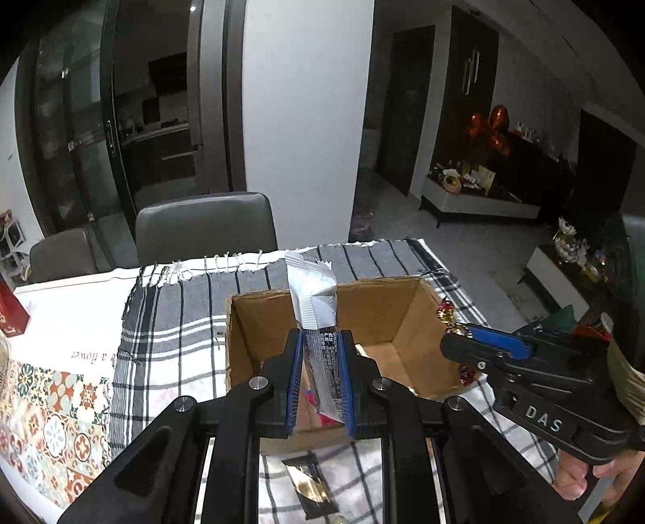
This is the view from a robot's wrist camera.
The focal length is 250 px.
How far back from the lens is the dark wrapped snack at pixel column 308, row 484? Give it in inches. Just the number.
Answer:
8.6
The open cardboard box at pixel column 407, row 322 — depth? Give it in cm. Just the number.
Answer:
33.4
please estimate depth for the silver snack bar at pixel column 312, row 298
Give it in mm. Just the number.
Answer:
111
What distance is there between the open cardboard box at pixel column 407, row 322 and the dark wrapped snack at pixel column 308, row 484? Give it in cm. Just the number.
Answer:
25.8
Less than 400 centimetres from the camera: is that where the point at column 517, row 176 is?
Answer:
yes
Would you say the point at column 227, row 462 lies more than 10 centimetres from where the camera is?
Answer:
no
